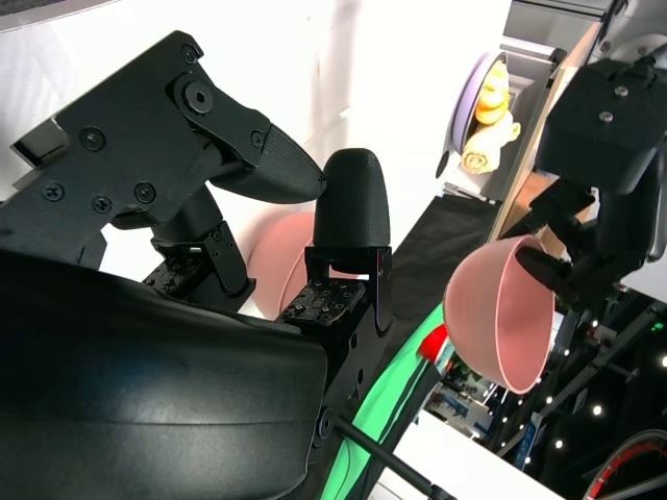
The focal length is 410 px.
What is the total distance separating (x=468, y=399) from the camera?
4870mm

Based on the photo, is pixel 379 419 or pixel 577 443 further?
pixel 577 443

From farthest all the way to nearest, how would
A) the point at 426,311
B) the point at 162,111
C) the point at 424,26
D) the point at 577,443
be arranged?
the point at 577,443 → the point at 426,311 → the point at 424,26 → the point at 162,111

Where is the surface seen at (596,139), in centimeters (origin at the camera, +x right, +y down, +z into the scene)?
(14.6, -6.4, 22.8)

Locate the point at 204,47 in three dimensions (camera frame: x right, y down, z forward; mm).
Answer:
(-77, -120, 238)

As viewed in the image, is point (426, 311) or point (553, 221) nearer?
point (553, 221)

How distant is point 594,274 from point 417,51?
0.333 meters

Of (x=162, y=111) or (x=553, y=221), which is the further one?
(x=553, y=221)

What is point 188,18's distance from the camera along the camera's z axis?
0.726ft

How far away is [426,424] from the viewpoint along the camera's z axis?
1.991 m

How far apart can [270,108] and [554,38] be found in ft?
5.443

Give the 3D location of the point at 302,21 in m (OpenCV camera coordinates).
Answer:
(-0.025, -0.171, 0.301)

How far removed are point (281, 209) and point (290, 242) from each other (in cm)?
4.2

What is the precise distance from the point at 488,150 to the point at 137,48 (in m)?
0.596

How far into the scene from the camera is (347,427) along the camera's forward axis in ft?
2.654

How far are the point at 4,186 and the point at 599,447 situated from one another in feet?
20.965

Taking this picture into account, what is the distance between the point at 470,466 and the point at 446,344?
3.949 feet

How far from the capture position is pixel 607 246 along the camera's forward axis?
0.953ft

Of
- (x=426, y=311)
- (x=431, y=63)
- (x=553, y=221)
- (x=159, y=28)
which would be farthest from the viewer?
(x=426, y=311)

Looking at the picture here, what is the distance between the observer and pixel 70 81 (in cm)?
18.5

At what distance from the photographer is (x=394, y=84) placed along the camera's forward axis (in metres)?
0.480

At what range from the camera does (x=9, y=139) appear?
6.86 inches

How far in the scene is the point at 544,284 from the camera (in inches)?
13.54
